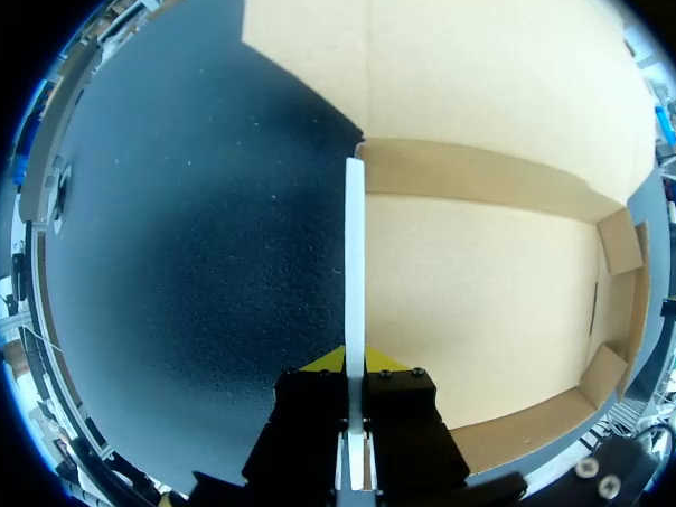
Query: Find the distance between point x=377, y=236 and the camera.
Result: 10.9 centimeters
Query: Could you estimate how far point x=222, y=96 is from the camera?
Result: 11.3 centimeters
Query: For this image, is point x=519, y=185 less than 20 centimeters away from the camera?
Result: yes
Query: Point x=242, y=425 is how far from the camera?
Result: 11.4 centimeters
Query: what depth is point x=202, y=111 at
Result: 11.4 centimeters
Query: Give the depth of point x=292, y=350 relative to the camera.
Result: 11.1 centimeters
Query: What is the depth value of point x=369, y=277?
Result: 10.9 centimeters
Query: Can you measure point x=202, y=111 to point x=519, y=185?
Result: 19.4 centimeters
